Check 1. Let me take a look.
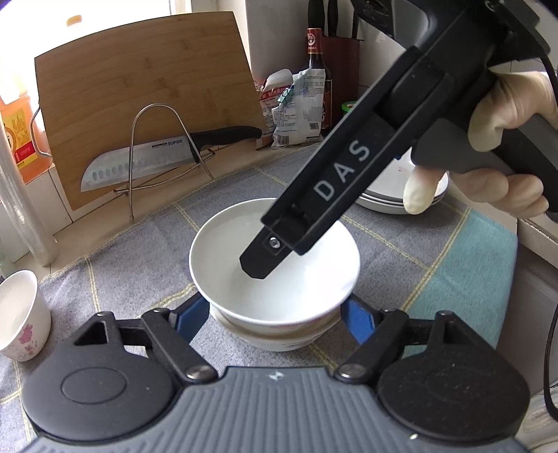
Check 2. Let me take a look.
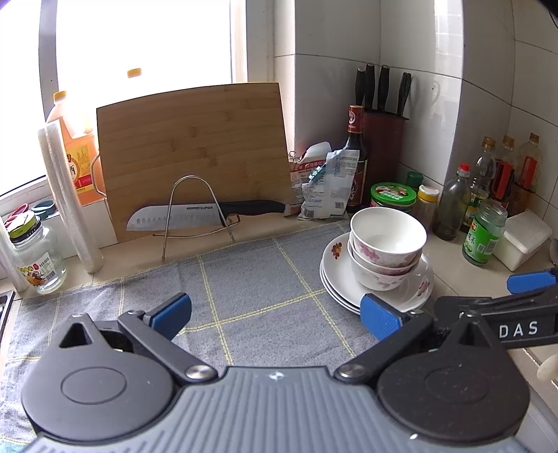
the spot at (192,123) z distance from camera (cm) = 41.2
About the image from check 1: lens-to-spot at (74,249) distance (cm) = 29.7
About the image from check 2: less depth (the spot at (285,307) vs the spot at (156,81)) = spot at (285,307)
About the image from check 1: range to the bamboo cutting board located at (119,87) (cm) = 27.3
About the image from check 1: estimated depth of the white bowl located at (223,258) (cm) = 17.3
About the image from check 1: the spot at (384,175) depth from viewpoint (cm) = 35.8
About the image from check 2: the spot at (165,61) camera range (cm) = 47.7
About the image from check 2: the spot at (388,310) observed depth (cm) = 11.1
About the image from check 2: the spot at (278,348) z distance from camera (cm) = 30.8
